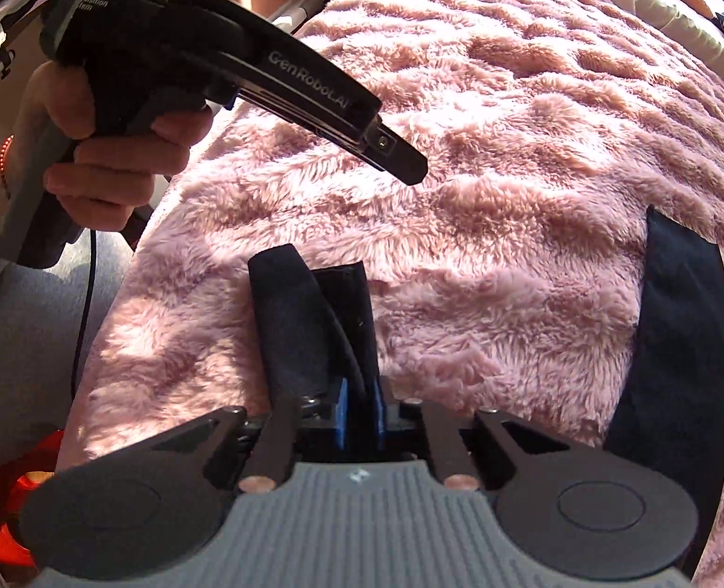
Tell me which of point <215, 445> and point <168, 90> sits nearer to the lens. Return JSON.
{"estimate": "point <215, 445>"}
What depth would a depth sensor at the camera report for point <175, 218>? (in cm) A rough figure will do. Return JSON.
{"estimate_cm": 25}
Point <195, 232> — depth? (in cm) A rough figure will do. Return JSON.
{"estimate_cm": 24}
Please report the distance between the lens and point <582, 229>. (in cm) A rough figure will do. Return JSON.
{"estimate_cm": 20}
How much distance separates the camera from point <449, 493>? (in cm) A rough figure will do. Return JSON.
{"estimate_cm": 5}
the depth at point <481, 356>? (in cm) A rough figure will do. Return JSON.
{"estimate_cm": 17}
